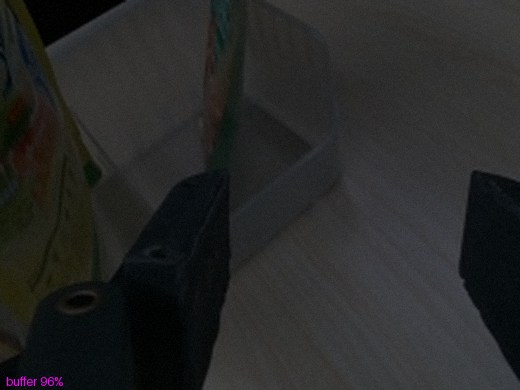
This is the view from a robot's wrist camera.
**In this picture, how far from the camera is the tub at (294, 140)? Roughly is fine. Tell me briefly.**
From the lens, the tub at (294, 140) is about 34 cm away.

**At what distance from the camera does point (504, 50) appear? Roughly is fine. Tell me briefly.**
Measured from the camera, point (504, 50) is 34 cm away.

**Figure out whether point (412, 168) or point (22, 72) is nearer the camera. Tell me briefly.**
Comparing point (22, 72) and point (412, 168), the smaller distance from the camera belongs to point (22, 72).

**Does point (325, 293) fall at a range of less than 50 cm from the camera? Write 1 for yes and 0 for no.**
1

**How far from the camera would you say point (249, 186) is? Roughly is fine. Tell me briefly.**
The camera sees point (249, 186) at a depth of 33 cm.

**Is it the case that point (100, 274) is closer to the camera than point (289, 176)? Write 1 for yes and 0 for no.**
0

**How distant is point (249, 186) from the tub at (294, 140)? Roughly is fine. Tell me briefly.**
Between the tub at (294, 140) and point (249, 186), the distance is 4 cm.

